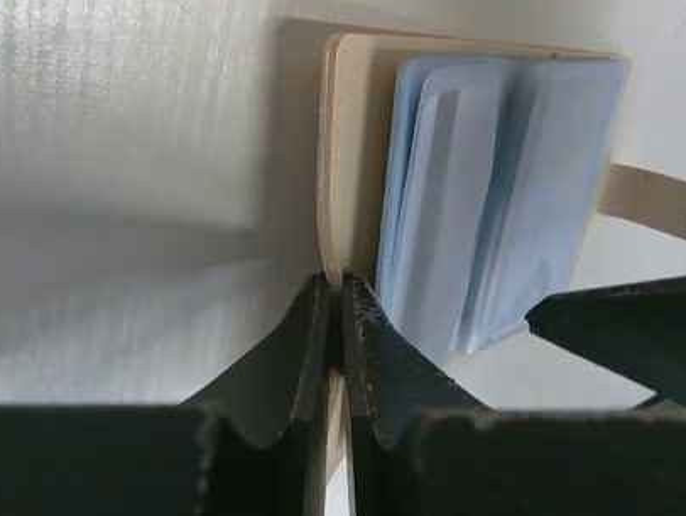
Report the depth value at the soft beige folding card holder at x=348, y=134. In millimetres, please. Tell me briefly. Around 137mm.
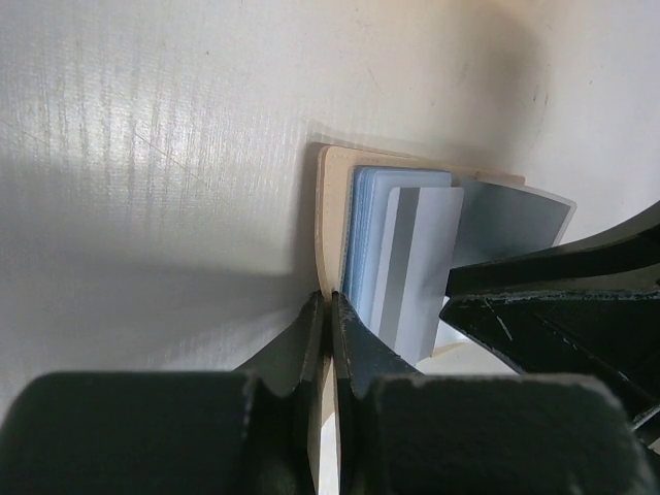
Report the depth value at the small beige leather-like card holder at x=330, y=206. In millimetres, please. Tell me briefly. Around 136mm.
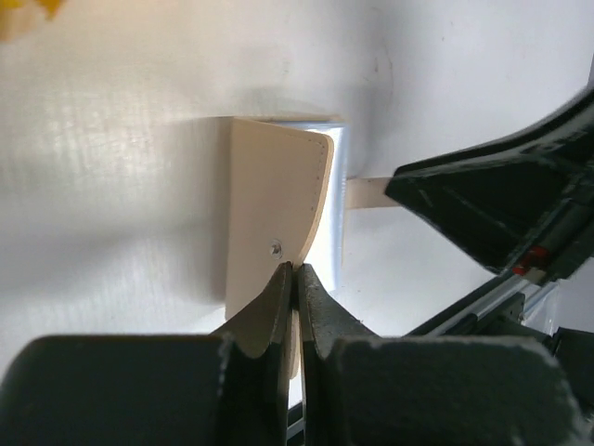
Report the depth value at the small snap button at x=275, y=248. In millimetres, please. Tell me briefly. Around 160mm.
